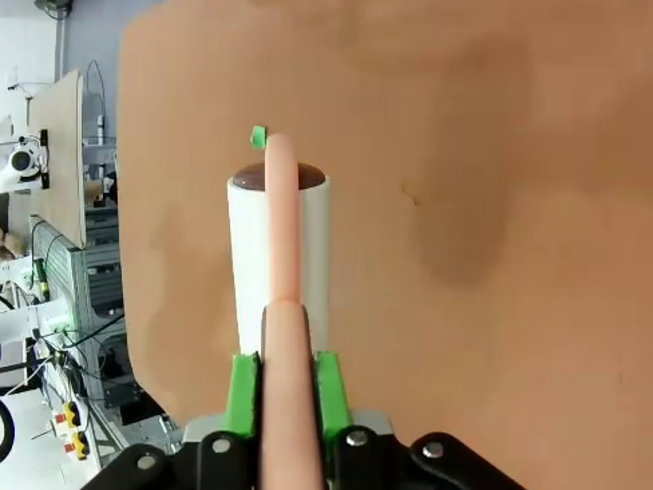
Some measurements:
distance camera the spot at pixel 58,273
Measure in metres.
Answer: 1.71 m
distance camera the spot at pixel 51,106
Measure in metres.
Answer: 1.72 m
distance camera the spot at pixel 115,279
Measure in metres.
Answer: 1.64 m
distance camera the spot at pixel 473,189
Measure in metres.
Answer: 0.28 m
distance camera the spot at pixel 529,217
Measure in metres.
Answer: 0.26 m
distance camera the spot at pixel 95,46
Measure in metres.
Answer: 3.73 m
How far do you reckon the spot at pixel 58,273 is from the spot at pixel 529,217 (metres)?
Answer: 1.87 m
